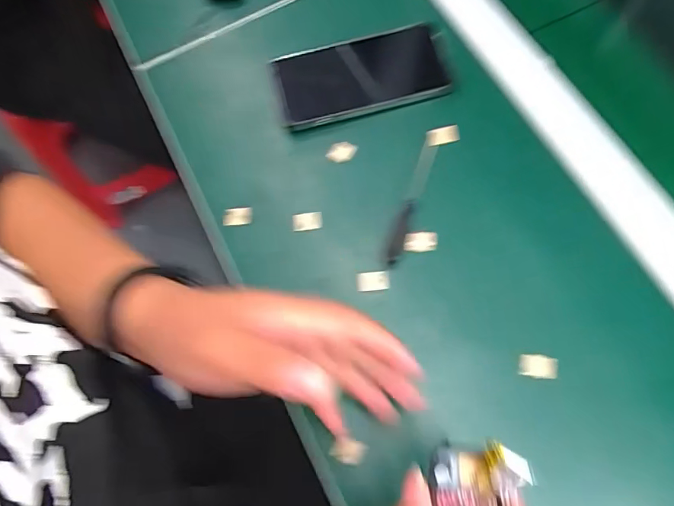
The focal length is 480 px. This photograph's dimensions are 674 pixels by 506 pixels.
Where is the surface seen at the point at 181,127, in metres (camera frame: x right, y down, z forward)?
(-0.151, -0.122, 0.467)

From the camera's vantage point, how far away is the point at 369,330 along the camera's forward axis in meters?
0.278

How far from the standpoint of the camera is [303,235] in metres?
0.413

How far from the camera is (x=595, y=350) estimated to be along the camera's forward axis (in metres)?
0.388

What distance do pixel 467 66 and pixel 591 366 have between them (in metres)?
0.281

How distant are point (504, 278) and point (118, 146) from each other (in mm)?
726

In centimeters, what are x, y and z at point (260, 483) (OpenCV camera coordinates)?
(-7.1, 21.6, 45.1)

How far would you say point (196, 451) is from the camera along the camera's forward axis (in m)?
0.461

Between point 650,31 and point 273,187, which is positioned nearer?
point 273,187

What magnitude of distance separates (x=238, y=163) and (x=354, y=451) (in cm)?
26.7

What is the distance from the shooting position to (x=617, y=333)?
382 mm

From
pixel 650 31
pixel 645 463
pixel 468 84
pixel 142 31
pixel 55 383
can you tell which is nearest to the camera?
pixel 55 383

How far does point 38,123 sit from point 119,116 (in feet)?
0.447

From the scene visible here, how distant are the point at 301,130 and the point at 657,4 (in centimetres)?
70.9

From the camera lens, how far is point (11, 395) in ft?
0.848

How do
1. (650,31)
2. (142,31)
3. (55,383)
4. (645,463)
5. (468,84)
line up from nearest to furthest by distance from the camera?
1. (55,383)
2. (645,463)
3. (468,84)
4. (142,31)
5. (650,31)

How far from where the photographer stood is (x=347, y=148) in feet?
1.422

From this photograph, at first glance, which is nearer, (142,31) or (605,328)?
(605,328)

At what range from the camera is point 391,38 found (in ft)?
1.529

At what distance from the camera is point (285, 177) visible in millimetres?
434

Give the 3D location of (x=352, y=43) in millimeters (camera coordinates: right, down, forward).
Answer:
(15, -202, 463)
